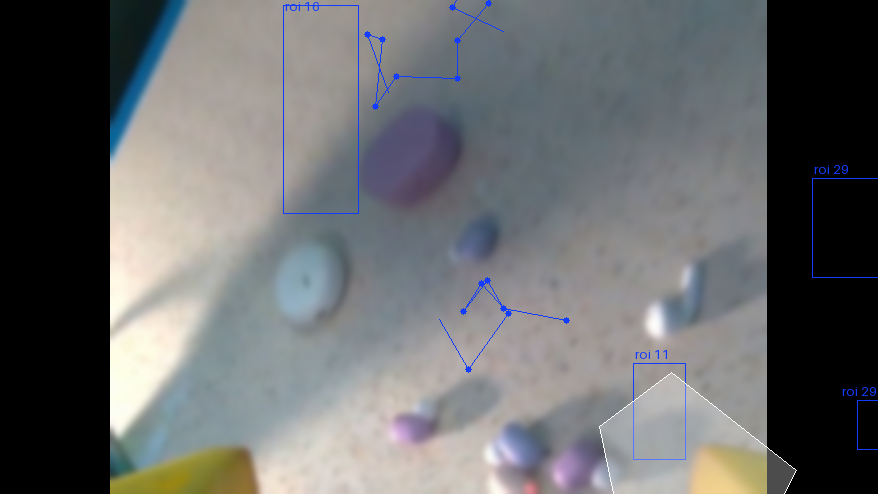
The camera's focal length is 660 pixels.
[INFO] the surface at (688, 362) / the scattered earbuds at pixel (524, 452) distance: 0.078 m.
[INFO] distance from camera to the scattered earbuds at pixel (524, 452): 0.277 m.
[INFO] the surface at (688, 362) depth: 0.254 m.
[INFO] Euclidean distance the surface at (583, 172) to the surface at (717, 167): 0.063 m.
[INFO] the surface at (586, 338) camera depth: 0.285 m.
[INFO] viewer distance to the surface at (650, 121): 0.293 m.
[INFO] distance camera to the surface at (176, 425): 0.462 m.
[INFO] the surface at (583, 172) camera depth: 0.309 m.
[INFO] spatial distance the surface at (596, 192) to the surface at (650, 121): 0.040 m.
